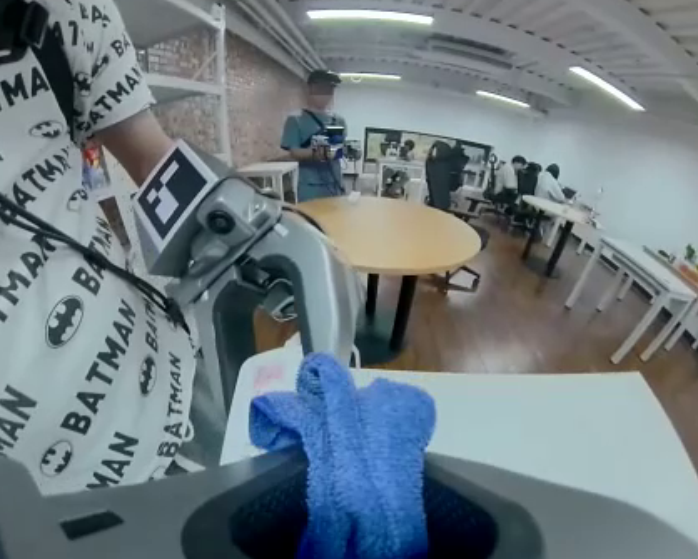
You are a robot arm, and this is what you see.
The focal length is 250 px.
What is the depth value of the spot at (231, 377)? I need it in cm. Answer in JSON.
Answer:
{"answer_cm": 14.4}
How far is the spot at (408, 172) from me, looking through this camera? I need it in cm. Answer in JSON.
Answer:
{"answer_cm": 439.3}
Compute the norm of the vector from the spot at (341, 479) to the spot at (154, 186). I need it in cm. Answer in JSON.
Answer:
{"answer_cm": 21.2}
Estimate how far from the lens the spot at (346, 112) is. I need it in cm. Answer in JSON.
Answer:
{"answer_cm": 518.2}
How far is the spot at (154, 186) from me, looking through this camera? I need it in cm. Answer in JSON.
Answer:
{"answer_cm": 15.5}
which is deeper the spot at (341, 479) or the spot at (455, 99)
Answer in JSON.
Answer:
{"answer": "spot at (455, 99)"}
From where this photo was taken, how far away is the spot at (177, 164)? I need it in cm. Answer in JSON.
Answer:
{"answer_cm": 15.2}
